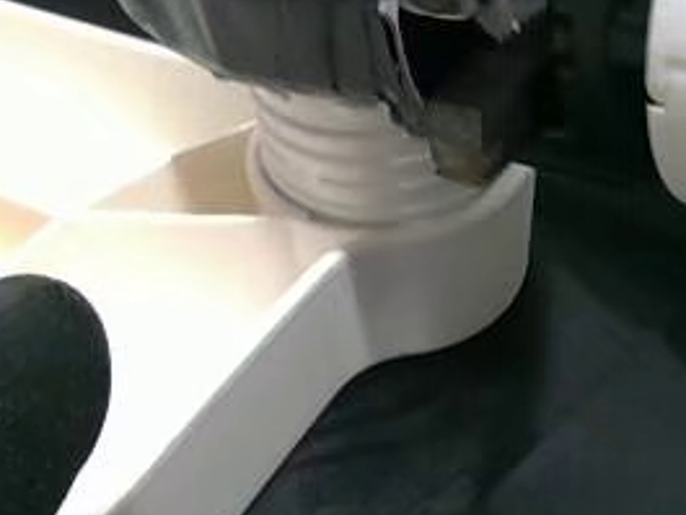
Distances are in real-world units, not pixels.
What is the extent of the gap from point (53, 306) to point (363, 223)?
0.285ft

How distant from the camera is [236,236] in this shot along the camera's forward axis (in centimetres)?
18.1

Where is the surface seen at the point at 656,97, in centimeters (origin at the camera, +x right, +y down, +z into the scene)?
(3.5, -1.8, 11.7)

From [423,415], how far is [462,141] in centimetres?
6.1

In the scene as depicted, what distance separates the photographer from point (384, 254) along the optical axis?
0.171 m

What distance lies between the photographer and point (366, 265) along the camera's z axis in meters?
0.172

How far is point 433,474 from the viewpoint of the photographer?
165 mm

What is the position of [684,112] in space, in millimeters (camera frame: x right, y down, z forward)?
(37, -16, 116)

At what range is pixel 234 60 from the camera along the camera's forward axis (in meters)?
0.152

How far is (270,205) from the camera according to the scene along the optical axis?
0.182 meters

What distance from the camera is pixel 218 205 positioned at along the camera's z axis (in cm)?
19.9

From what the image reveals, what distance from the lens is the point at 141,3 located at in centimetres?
16.4

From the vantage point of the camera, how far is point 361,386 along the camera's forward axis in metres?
0.180

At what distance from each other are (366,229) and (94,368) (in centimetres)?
8.1

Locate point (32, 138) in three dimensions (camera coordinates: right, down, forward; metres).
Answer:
(-0.066, -0.025, 0.223)

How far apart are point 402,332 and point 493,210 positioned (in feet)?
0.085

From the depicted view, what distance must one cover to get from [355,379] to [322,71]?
62 mm

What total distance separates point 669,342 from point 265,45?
0.278 feet
